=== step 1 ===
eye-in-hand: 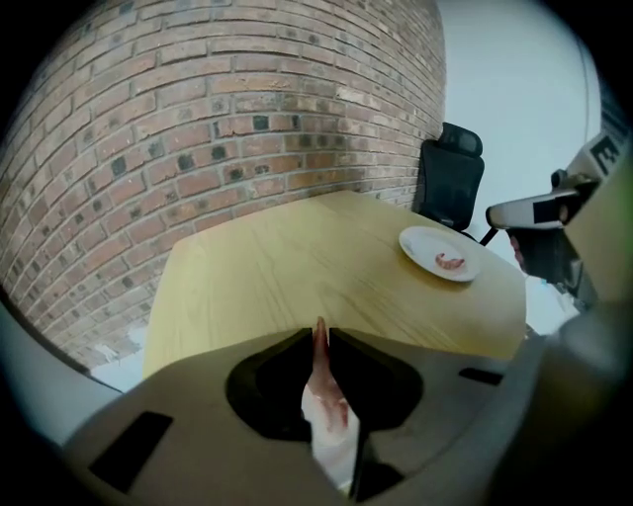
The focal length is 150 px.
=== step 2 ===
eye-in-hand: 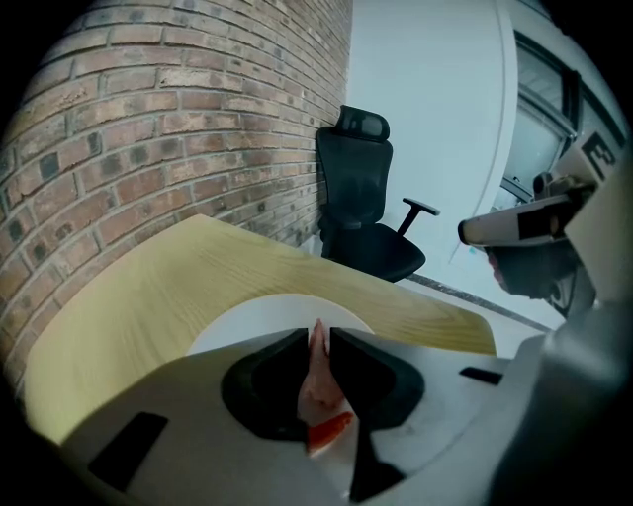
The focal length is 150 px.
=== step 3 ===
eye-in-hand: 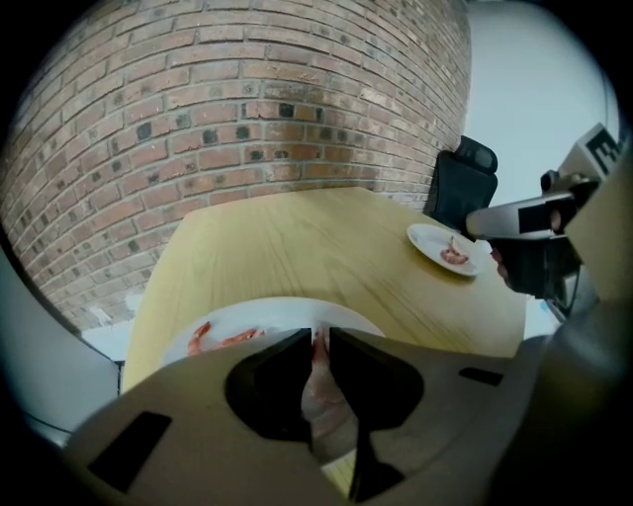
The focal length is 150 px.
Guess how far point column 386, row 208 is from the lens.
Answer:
377 mm
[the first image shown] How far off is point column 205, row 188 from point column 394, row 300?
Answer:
473 mm
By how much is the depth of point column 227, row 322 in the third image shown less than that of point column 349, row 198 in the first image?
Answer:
365 mm
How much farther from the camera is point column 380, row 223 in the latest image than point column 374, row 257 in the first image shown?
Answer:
62 mm
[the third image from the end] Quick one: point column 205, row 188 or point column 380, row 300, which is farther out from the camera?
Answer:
point column 205, row 188
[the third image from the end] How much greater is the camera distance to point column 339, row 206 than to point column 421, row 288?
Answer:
239 mm
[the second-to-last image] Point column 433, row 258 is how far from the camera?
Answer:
1094 mm
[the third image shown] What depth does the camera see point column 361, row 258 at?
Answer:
202 mm
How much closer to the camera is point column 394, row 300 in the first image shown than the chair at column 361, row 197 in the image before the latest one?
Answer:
696 mm
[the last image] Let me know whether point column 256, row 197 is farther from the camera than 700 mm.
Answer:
no
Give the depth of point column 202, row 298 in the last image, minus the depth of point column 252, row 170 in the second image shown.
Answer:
-306 mm
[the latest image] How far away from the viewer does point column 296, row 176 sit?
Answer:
441 mm
